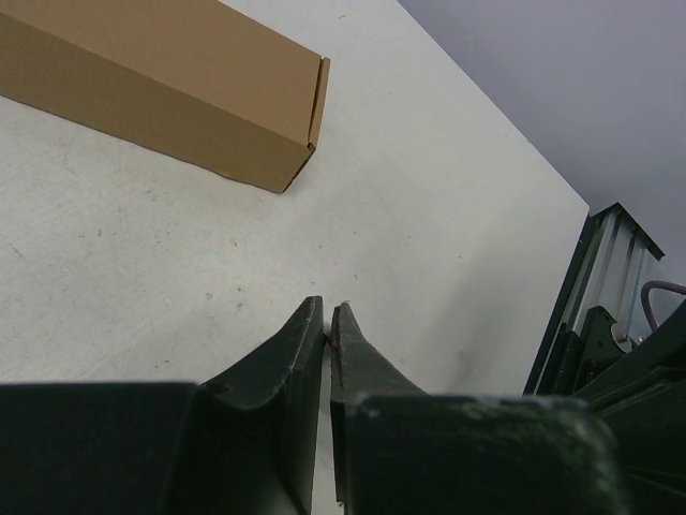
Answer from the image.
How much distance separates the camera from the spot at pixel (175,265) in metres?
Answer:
0.230
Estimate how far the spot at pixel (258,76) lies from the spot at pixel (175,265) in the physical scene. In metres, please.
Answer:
0.122
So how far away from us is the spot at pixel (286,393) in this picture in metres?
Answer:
0.073
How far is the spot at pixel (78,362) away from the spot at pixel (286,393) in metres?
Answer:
0.159
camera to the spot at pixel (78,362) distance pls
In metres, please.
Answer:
0.188
